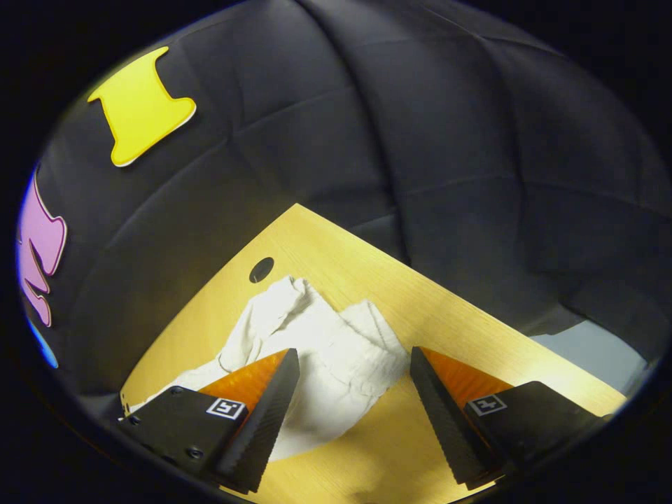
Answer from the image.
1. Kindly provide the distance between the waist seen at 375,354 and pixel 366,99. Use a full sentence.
Between the waist seen at 375,354 and pixel 366,99, the distance is 436 millimetres.
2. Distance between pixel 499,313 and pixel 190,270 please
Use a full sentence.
Measured in 3D, the distance from pixel 499,313 to pixel 190,270 is 737 millimetres.
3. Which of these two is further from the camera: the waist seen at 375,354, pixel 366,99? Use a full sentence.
Of the waist seen at 375,354 and pixel 366,99, the one farther from the camera is pixel 366,99.
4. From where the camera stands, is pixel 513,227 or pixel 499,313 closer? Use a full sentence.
The nearer to the camera, of pixel 513,227 and pixel 499,313, is pixel 513,227.
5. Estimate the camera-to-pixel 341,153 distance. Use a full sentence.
From where the picture was taken, pixel 341,153 is about 391 millimetres away.
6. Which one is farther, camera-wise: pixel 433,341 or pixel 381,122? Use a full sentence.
Looking at pixel 433,341 and pixel 381,122, the one further back is pixel 381,122.
